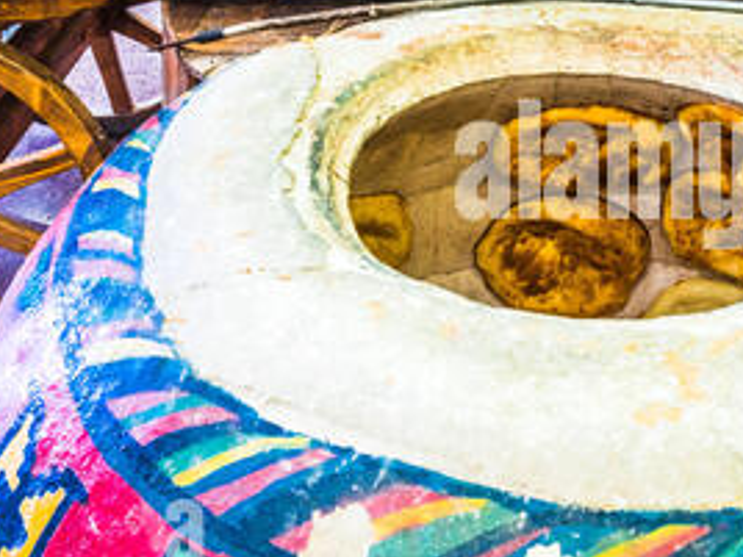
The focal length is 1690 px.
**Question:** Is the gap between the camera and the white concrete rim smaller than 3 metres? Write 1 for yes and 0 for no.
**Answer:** 1

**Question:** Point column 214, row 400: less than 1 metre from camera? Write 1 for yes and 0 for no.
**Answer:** 0

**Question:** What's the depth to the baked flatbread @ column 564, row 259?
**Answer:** 2.17 metres.

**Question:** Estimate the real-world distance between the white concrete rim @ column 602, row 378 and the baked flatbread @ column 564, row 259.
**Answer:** 0.70 metres.

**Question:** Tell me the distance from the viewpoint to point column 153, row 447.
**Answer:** 1.47 metres.

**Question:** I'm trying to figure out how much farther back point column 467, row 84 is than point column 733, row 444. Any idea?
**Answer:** 0.46 metres.

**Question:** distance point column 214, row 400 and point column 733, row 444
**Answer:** 0.45 metres.

